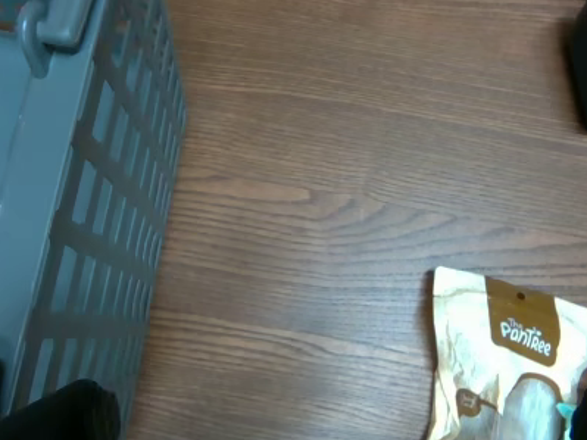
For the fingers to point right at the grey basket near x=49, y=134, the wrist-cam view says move up.
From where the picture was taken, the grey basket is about 16 centimetres away.
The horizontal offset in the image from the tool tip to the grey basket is 10 centimetres to the left.
